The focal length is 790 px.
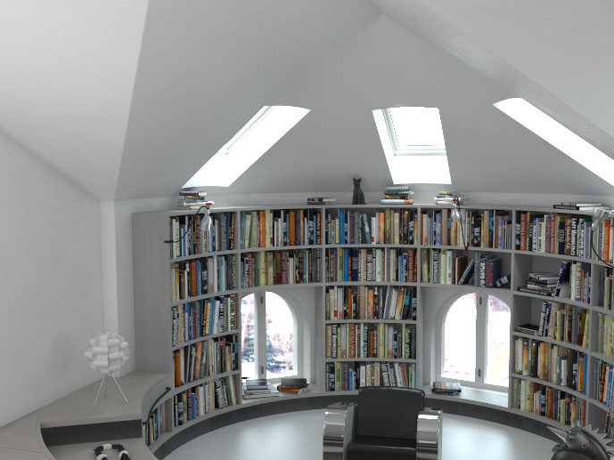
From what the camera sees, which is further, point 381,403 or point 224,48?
point 381,403

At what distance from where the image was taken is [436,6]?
3.41 meters

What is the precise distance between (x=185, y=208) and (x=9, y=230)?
196 cm

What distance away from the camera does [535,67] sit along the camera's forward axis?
3.78m

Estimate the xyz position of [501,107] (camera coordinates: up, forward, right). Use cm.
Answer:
(98, 634, 154)

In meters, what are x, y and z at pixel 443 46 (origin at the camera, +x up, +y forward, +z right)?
(1.26, 5.49, 0.94)

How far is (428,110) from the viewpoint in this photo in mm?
20660

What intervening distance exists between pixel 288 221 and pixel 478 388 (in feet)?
8.46

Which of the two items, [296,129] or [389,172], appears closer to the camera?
[296,129]

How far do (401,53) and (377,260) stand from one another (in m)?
2.38

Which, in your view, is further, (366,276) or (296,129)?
(366,276)

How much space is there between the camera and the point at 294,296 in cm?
811

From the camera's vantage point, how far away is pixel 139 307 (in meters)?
6.73

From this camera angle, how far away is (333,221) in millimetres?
7839

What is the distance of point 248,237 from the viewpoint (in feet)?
24.6

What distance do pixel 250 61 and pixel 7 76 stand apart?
1.53 metres

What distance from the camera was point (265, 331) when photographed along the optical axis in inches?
444

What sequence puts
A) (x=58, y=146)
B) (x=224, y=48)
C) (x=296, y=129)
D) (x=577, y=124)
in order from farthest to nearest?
(x=296, y=129) → (x=58, y=146) → (x=577, y=124) → (x=224, y=48)

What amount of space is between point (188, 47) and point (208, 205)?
2.92m

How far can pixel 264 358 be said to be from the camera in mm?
11295

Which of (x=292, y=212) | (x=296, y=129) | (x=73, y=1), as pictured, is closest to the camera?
(x=73, y=1)

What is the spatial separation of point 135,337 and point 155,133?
2124mm

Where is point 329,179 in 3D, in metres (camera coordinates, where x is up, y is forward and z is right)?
(0.50, 7.88, 0.22)
